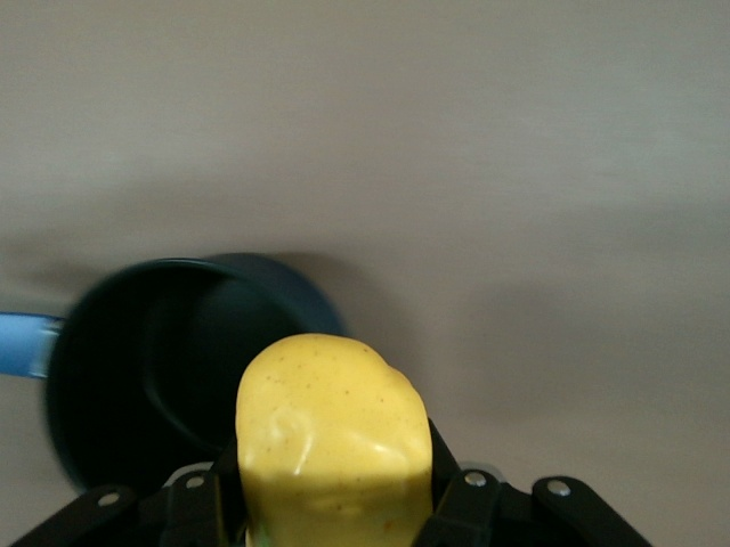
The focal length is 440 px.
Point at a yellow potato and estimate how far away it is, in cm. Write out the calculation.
Position in the image: (333, 433)
Endpoints: (237, 440), (430, 440)
Span in the image = 430 − 237 = 193 px
True span ≈ 5.8 cm
Depth = focal length × true span / span in the image = 440 × 5.8 / 193 = 13.2 cm
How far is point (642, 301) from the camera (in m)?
0.28
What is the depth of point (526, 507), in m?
0.10
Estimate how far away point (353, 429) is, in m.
0.13
